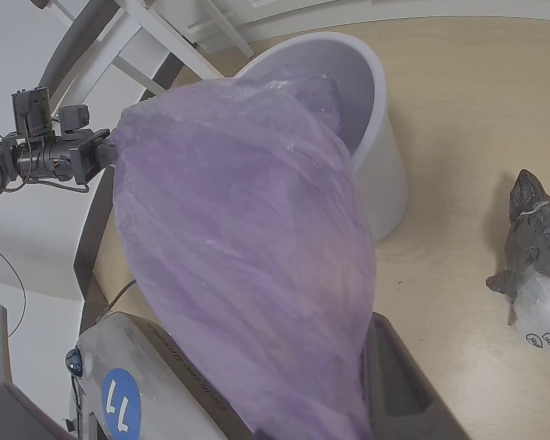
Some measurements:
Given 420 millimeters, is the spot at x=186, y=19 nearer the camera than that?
no
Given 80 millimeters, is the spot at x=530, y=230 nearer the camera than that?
no
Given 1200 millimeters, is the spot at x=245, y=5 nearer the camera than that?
yes
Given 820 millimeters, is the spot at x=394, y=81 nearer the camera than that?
yes
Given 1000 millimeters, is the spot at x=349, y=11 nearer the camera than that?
yes
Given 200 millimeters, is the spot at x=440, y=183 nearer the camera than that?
no
